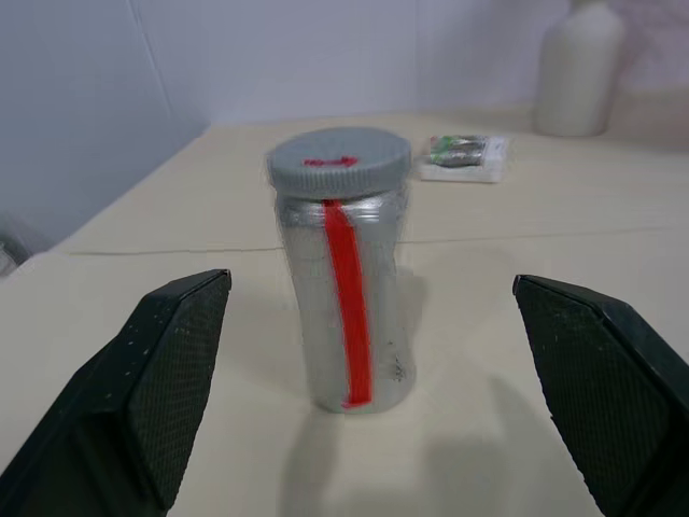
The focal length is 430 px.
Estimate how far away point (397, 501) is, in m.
0.15
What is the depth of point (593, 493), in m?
0.07
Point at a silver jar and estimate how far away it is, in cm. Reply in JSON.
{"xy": [338, 178], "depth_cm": 13.7}
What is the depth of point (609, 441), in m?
0.07
